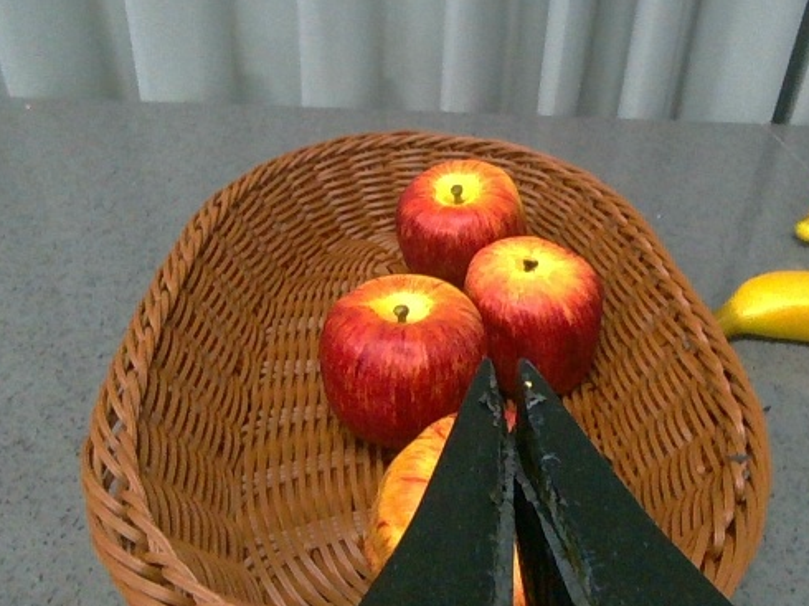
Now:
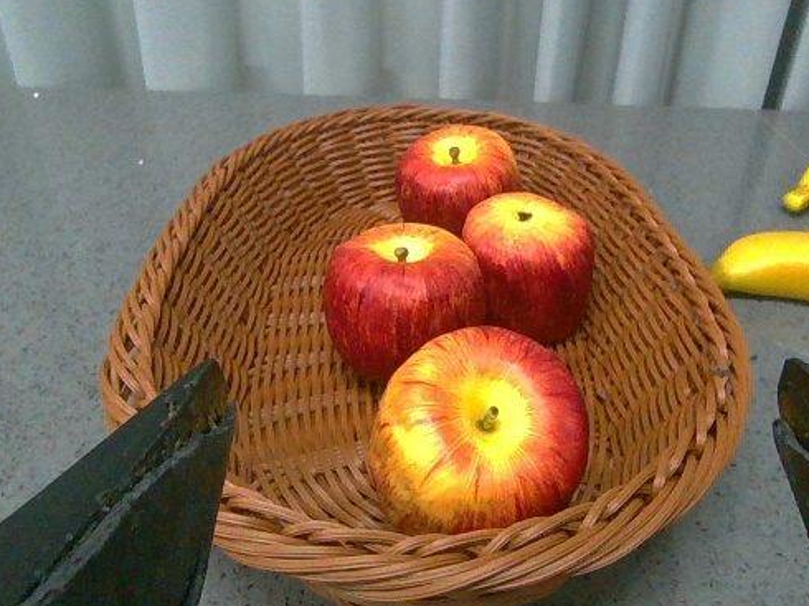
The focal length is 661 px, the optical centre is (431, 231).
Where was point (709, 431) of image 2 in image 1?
[727, 530]
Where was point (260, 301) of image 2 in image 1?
[254, 347]
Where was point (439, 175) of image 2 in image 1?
[441, 217]
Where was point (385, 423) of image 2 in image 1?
[383, 522]
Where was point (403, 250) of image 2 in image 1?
[403, 308]
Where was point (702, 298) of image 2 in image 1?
[716, 363]
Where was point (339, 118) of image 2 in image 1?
[337, 145]
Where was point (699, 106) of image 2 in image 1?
[707, 120]
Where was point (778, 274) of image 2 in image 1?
[792, 318]
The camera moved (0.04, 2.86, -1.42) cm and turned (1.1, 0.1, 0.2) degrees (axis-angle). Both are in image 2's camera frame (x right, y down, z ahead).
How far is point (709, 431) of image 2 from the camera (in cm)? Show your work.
Match in image 1: (727, 530)
Lens distortion: small
With the camera's turn undone = (727, 530) rotated by (-1.1, -0.1, -0.2) degrees = (729, 544)
Shift in y = 544 − 431 = 113 px
Pixels from centre = 544 − 231 = 313 px
Depth = (focal length × move down − pixels from centre × move ahead) / shift = (661 × 2.86 − 313 × (-1.42)) / 113 = (1890.46 − (-444.46)) / 113 = 2334.92 / 113 = 20.7 cm
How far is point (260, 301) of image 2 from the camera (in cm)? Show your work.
Match in image 1: (254, 347)
Lens distortion: small
With the camera's turn undone = (254, 347) rotated by (-1.1, -0.1, -0.2) degrees = (253, 361)
Shift in y = 361 − 301 = 60 px
Pixels from centre = 361 − 231 = 130 px
Depth = (focal length × move down − pixels from centre × move ahead) / shift = (661 × 2.86 − 130 × (-1.42)) / 60 = (1890.46 − (-184.6)) / 60 = 2075.06 / 60 = 34.6 cm
